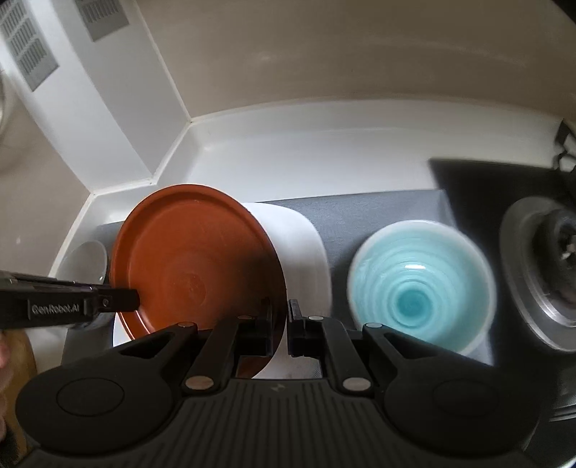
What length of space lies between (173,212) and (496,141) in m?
0.43

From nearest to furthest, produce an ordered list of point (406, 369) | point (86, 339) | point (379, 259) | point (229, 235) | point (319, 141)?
point (406, 369) → point (229, 235) → point (379, 259) → point (86, 339) → point (319, 141)

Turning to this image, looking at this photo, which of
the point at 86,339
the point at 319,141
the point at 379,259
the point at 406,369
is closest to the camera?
the point at 406,369

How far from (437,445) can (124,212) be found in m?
0.43

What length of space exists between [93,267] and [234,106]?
1.005 feet

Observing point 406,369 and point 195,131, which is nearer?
point 406,369

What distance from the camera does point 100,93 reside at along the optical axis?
0.713 ft

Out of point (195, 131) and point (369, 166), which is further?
point (195, 131)

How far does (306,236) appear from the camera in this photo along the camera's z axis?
9.08 inches

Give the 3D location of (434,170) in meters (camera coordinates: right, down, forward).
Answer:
(0.184, -0.090, 0.285)

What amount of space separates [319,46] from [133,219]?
30.0 centimetres

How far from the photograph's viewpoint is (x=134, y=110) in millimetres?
275

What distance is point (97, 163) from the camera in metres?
0.30

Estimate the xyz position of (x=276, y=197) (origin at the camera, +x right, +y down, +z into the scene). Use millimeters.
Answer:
(-10, -54, 313)

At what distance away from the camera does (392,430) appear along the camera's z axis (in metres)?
0.04

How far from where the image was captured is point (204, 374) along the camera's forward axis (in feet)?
0.20

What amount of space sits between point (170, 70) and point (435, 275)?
43.2 cm

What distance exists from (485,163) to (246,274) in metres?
0.34

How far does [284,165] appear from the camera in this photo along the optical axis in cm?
34.5

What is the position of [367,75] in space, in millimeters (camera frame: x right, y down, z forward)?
(111, -225, 295)

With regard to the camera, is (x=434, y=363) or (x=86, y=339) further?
(x=86, y=339)

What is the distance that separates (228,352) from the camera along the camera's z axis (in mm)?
72

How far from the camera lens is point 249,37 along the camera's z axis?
27.0 cm
